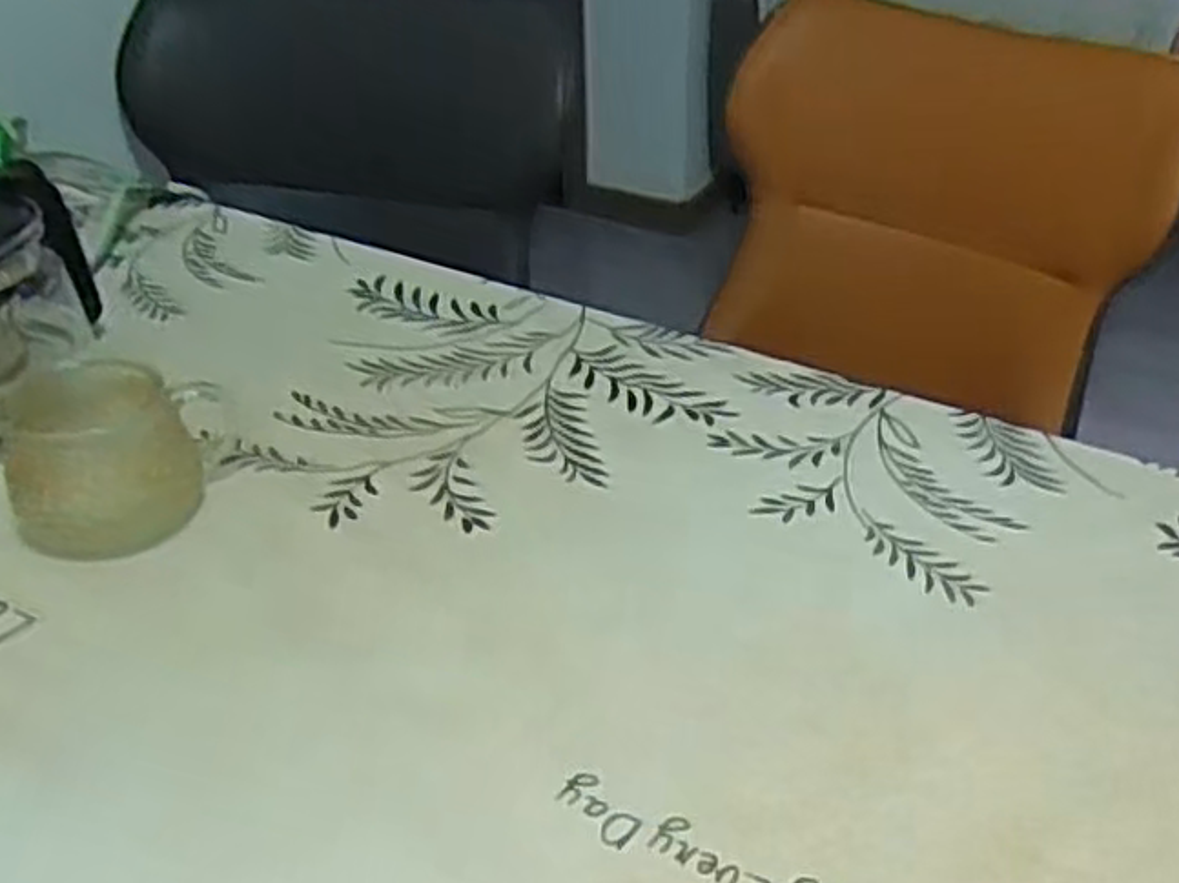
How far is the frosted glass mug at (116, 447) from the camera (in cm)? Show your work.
Edge pixels: (2, 459), (203, 459)
Real size ≈ 11.1 cm
Size in the image = 203 - 2 = 201 px
Focal length ≈ 1170 px
Distance from the camera = focal length * real size / size in the image = 1170 * 11.1 / 201 = 64.6 cm
